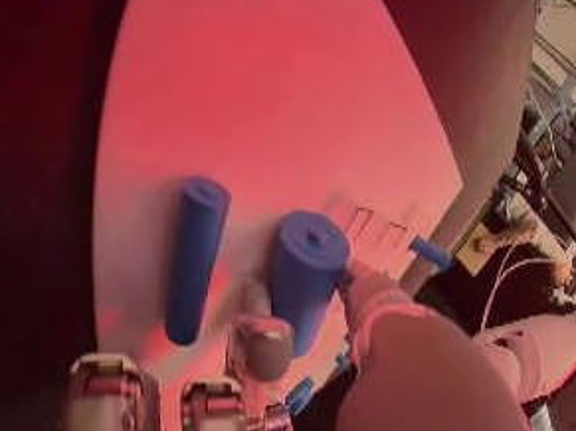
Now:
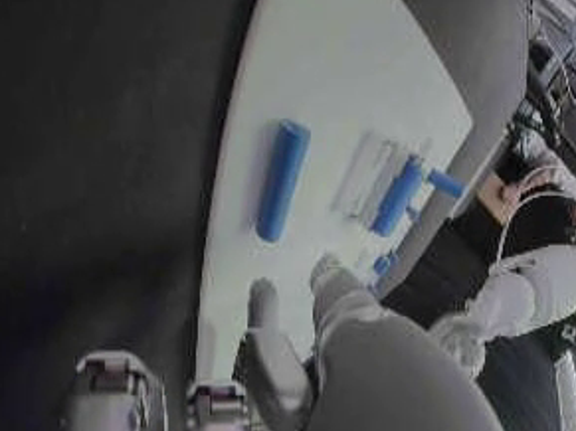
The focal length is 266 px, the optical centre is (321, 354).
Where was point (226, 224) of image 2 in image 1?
[121, 323]
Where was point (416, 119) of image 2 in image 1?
[400, 179]
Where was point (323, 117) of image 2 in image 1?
[264, 172]
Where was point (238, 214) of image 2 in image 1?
[134, 309]
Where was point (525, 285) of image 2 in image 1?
[510, 358]
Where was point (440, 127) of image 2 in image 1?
[427, 189]
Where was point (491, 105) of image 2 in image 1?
[483, 166]
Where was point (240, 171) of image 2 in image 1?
[129, 254]
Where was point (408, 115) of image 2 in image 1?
[390, 174]
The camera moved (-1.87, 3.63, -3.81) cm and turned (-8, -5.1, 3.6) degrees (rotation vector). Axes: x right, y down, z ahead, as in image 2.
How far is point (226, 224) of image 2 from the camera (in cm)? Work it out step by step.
Same point in image 1: (121, 323)
Lens distortion: too large to triangulate
Estimated depth ≈ 12.3 cm
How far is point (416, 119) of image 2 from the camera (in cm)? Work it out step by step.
Same point in image 1: (400, 179)
Lens distortion: too large to triangulate
Estimated depth ≈ 18.8 cm
